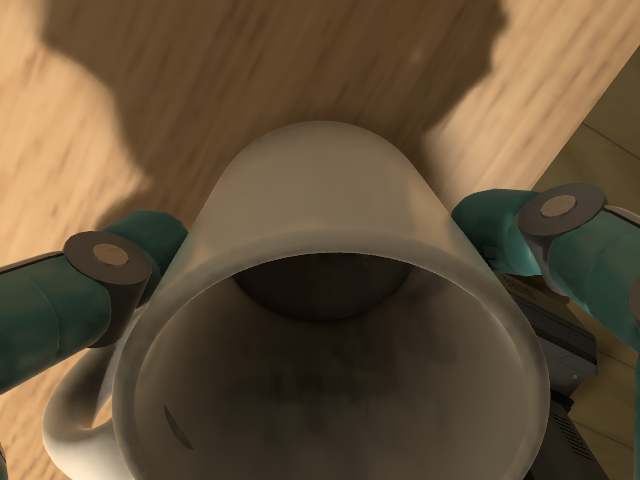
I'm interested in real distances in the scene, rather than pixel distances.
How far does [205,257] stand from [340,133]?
74mm

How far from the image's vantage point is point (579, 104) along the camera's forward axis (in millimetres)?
169

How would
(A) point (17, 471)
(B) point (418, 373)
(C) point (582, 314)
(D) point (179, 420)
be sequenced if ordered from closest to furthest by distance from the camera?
(D) point (179, 420)
(B) point (418, 373)
(A) point (17, 471)
(C) point (582, 314)

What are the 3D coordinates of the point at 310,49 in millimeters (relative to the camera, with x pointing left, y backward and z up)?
(3, -160, 58)

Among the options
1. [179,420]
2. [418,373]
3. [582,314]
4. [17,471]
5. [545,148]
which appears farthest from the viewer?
[582,314]

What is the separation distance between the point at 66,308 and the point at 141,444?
0.03m

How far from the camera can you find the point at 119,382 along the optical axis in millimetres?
90

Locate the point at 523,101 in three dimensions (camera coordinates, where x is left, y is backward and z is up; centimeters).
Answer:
(-6.5, -16.8, 4.4)

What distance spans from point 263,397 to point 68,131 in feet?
0.34

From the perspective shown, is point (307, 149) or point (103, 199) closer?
point (307, 149)

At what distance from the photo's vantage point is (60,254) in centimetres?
9.3

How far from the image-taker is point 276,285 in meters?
0.18

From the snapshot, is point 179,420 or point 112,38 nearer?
point 179,420

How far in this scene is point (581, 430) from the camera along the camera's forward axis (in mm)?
1378

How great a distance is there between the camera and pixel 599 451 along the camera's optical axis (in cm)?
141.1

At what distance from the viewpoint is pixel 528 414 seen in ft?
0.32

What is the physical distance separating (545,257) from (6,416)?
0.708 feet

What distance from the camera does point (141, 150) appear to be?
0.560 feet

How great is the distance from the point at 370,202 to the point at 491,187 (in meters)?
0.10

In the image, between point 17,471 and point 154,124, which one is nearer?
point 154,124

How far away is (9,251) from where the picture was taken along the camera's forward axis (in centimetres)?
18.4

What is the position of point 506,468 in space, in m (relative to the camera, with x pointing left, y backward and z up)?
(-0.037, -0.103, -0.045)
